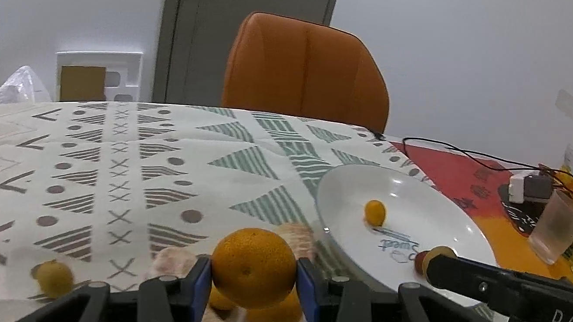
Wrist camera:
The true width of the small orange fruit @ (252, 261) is 1.4 in.
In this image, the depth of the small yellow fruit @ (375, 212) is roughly 12.5 in.
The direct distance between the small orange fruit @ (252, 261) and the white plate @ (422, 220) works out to 11.3 in.
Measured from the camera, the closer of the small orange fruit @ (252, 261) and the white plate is the small orange fruit.
